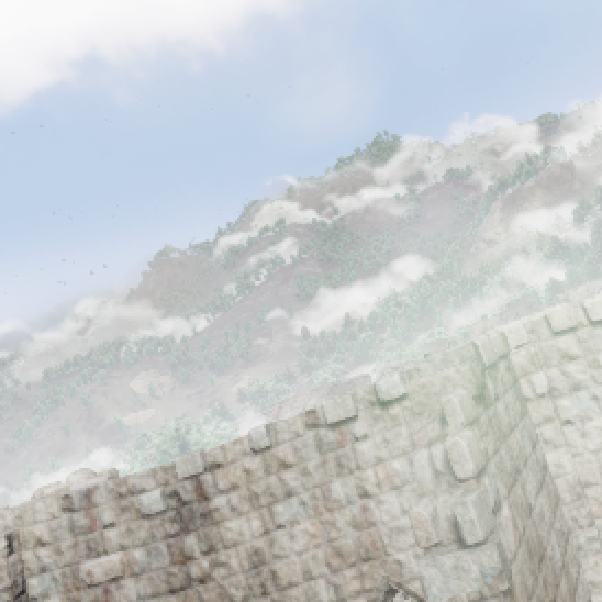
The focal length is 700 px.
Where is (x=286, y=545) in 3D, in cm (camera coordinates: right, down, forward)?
(-13, 379, 1255)

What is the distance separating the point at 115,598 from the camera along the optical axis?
13.8m

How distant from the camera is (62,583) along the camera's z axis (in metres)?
14.2

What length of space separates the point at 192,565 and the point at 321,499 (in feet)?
8.62

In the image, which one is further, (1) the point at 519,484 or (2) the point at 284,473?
(2) the point at 284,473

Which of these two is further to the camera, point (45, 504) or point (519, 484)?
point (45, 504)

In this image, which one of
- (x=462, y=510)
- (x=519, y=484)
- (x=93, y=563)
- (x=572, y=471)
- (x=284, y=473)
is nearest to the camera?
(x=462, y=510)

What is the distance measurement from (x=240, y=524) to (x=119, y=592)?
2574 millimetres

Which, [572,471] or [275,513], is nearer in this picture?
[572,471]

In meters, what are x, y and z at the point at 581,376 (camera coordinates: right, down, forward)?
(4.23, 1.06, 10.58)

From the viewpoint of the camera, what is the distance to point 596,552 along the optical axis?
1022 centimetres

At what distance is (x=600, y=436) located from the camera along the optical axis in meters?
10.4

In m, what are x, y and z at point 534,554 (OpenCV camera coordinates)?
(2.57, 2.63, 8.06)

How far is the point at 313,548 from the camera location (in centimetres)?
1235

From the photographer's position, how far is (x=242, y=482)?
1293 centimetres

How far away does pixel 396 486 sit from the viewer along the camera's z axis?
1176 cm

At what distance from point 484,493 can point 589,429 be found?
4258mm

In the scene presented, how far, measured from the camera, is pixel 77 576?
46.4 feet

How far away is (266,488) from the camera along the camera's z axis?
41.8 feet

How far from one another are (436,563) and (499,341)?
4.13m

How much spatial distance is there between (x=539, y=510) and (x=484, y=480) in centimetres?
210

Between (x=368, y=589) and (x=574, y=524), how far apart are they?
3441 mm

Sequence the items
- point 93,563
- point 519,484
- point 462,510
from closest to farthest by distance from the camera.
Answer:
point 462,510 < point 519,484 < point 93,563
